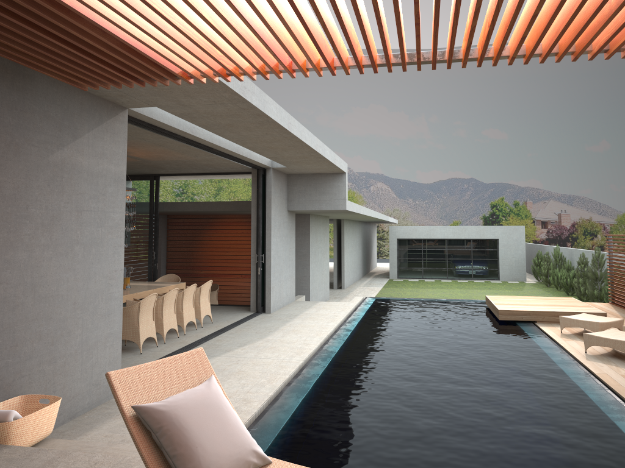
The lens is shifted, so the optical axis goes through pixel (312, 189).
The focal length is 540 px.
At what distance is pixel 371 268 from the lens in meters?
34.2

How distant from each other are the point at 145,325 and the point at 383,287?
17.0 metres

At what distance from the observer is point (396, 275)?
93.0ft

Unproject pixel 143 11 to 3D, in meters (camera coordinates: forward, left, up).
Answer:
(3.11, 0.98, 1.02)

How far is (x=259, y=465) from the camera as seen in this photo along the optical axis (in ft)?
9.31

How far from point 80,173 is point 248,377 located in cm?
324

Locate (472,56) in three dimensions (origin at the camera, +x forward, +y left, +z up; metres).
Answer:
(4.01, -1.19, 0.99)

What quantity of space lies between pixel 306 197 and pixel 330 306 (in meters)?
2.75

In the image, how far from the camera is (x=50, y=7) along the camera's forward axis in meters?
3.01

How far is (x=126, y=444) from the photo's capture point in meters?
4.64

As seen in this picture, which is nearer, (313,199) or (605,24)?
(605,24)

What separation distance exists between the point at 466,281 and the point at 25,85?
25.2 m

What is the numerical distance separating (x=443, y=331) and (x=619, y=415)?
4.56 metres

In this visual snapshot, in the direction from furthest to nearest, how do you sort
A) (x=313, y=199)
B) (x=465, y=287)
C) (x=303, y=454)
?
1. (x=465, y=287)
2. (x=313, y=199)
3. (x=303, y=454)

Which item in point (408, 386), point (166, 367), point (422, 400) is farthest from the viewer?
point (408, 386)

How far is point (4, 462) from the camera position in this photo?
3.58 metres

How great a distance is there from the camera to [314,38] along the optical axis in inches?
137

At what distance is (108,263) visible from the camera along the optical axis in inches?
232

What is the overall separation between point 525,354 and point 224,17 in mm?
7062

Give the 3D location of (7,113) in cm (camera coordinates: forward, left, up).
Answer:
(449, 254, 63)

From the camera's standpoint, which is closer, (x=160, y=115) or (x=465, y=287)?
(x=160, y=115)

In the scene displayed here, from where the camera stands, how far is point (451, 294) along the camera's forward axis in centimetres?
2102

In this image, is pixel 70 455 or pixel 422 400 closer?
pixel 70 455
